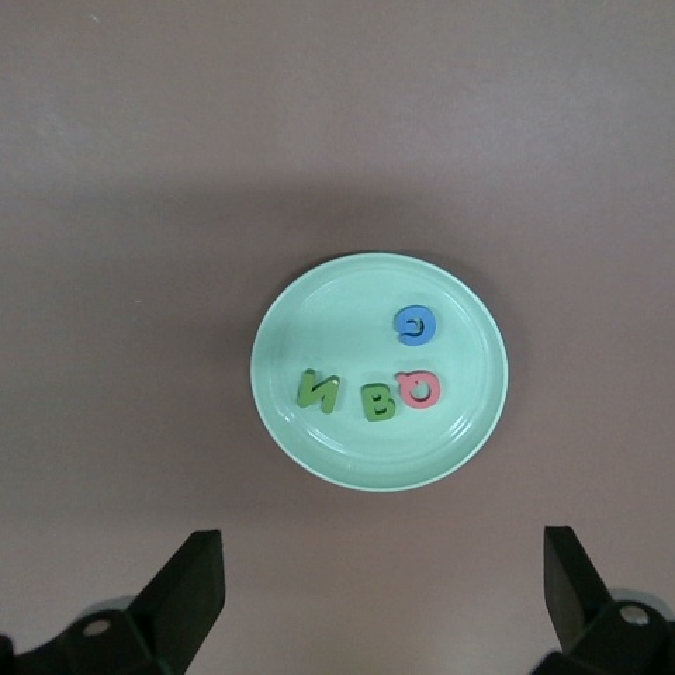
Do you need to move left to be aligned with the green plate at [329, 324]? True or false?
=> true
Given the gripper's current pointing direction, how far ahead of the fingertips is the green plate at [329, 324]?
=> 271mm
